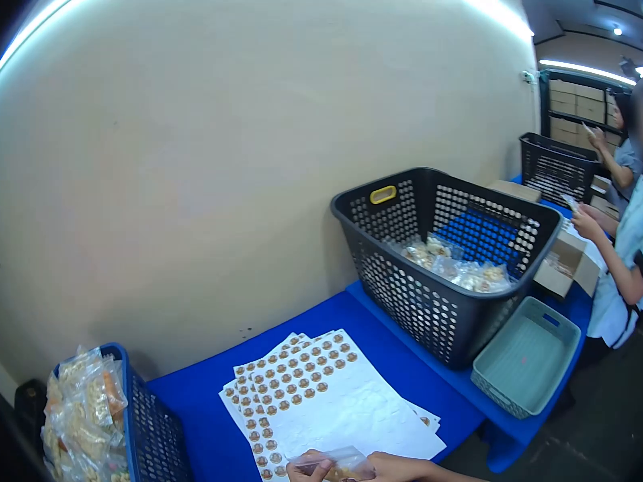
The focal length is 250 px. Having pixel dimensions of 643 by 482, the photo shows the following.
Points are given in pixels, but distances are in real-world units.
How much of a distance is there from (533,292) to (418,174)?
1.861ft

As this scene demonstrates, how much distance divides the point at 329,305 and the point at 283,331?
18.0 cm

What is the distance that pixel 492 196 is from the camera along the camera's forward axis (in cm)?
59.6

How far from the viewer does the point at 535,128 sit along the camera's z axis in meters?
1.242

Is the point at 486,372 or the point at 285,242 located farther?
the point at 285,242

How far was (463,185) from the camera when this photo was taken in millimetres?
685

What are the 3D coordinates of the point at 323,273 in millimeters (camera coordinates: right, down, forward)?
(7, 108, 814)

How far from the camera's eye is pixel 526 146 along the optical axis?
1.065m

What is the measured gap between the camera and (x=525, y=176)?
3.358 ft

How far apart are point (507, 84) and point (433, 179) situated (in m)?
1.121

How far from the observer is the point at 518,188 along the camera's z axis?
1.181 m

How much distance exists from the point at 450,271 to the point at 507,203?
298 millimetres

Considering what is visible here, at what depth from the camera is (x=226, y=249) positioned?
66.8 cm

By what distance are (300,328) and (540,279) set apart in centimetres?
74.1

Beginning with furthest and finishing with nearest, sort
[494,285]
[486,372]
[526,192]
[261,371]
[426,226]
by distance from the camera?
[526,192] > [426,226] > [261,371] > [494,285] > [486,372]

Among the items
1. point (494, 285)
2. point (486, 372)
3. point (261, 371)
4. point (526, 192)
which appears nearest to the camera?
point (486, 372)

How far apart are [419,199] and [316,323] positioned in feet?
1.835

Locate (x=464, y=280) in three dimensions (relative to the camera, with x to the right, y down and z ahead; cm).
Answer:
(41.6, 11.9, 63.1)

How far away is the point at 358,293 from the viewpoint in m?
0.803

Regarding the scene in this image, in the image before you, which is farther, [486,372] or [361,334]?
[361,334]

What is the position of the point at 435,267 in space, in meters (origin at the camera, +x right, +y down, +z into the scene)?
(0.389, 0.093, 0.777)

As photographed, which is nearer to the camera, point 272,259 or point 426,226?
point 272,259

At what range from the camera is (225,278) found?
68.3cm
